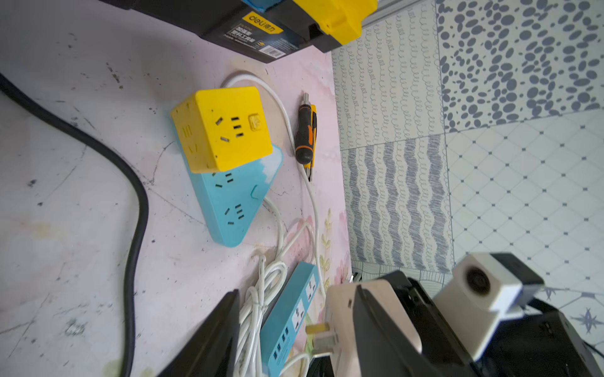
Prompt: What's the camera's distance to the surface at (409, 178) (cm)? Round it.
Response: 61 cm

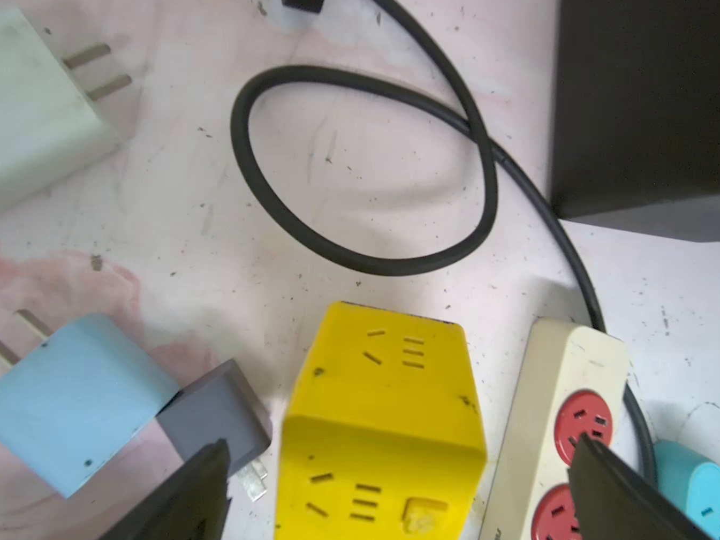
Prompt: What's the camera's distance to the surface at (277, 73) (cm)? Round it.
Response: 17 cm

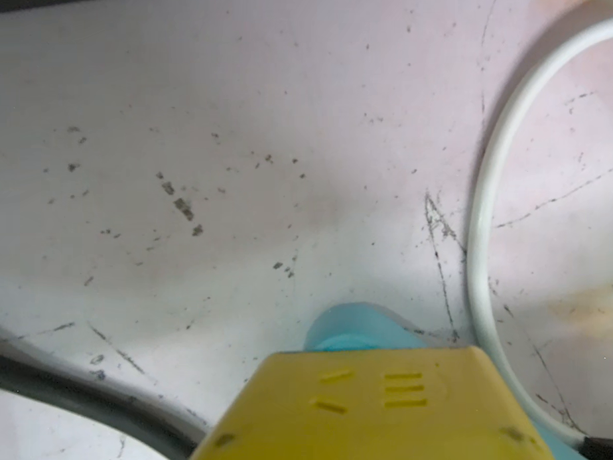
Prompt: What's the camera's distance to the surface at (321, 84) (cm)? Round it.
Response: 14 cm

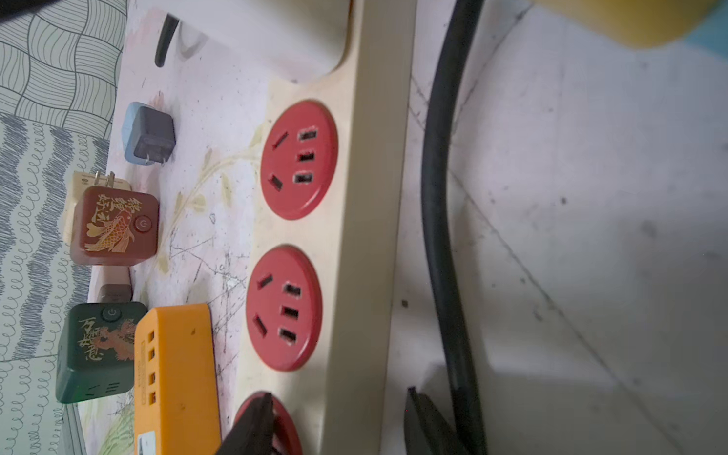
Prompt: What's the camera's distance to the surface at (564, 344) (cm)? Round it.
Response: 8 cm

